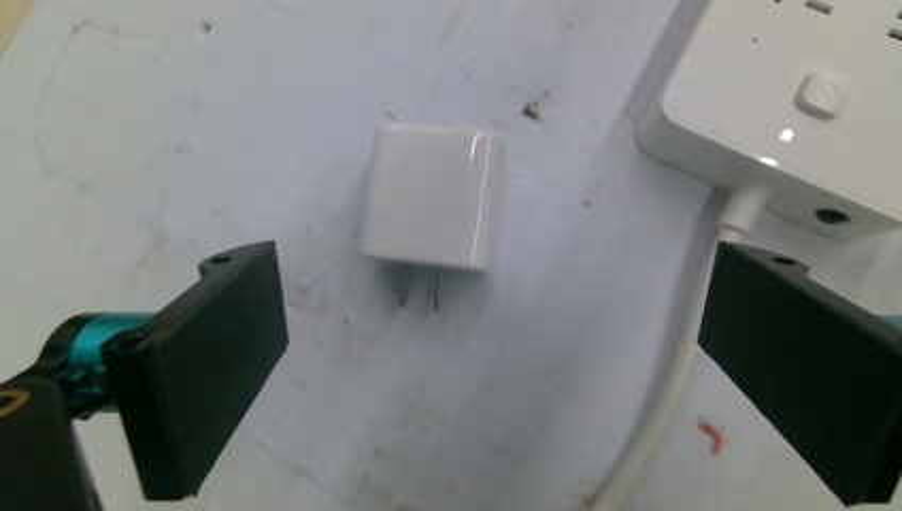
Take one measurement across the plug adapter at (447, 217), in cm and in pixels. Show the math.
True size ≈ 4.5 cm
Endpoints: (366, 208), (497, 224)
Size in pixels = sqrt((497 - 366)^2 + (224 - 208)^2) = 132 px
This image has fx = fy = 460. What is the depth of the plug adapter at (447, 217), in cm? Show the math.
Depth = focal length * true size / size in pixels = 460 * 4.5 / 132 = 15.7 cm
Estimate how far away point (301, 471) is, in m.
0.179
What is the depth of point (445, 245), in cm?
15.2
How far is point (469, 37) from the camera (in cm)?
19.4
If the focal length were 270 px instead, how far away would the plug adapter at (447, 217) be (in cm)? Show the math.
Depth = focal length * true size / size in pixels = 270 * 4.5 / 132 = 9.2 cm
